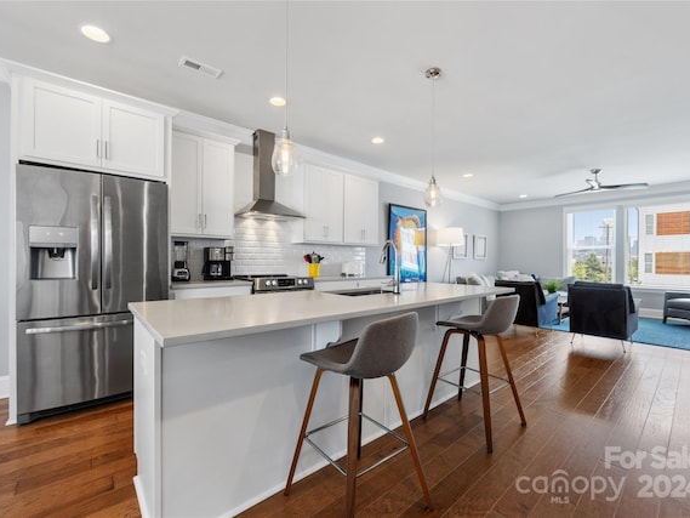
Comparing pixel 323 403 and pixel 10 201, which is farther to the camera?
pixel 10 201

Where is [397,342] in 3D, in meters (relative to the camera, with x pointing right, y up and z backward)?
(0.22, -0.36, -1.45)

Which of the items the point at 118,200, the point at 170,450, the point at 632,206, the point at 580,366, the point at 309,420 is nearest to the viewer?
the point at 170,450

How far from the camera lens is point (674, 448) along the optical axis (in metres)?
2.04

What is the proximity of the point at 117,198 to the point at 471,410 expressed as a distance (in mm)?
3144

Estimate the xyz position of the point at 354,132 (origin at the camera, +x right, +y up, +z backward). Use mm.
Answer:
(110, 1440, -3864)

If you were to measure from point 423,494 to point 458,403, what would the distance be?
125 centimetres

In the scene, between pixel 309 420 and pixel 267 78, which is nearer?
pixel 309 420

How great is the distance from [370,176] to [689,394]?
4.20 m

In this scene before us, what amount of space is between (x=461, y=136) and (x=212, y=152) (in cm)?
278

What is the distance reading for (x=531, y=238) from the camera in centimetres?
826

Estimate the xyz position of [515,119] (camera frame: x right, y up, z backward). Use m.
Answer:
(1.75, 1.43, -3.48)

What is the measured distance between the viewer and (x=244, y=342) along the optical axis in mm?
1499

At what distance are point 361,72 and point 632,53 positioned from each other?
186 cm

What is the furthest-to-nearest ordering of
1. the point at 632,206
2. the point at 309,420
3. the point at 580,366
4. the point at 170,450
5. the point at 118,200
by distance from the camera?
the point at 632,206
the point at 580,366
the point at 118,200
the point at 309,420
the point at 170,450

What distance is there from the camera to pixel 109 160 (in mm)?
2633

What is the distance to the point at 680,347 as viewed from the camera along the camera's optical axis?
431cm

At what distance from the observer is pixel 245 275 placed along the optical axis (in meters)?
3.95

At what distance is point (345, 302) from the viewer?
6.30ft

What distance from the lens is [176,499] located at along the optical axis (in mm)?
1319

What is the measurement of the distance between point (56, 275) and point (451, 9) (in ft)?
10.4

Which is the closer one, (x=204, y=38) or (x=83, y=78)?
(x=204, y=38)

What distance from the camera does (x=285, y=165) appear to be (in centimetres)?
208
